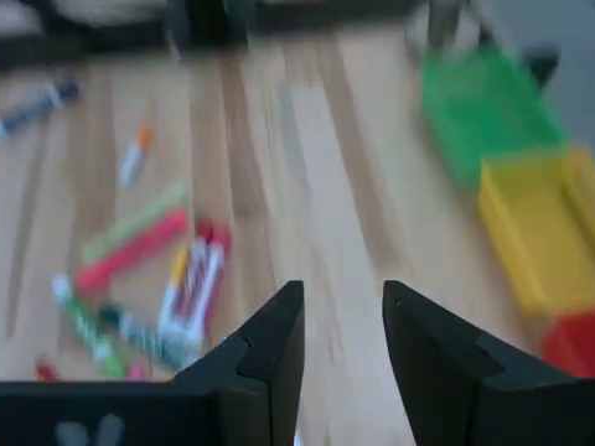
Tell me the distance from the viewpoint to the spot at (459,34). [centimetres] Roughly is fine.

Somewhere near 52 centimetres.

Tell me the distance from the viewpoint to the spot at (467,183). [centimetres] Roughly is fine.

Somewhere near 44 centimetres.

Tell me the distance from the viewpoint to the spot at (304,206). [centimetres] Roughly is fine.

Somewhere near 44 centimetres.

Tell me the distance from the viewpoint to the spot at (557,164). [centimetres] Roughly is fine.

Somewhere near 41 centimetres.

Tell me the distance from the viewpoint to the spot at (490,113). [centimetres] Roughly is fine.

Somewhere near 49 centimetres.

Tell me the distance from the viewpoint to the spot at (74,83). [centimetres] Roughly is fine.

Somewhere near 54 centimetres.

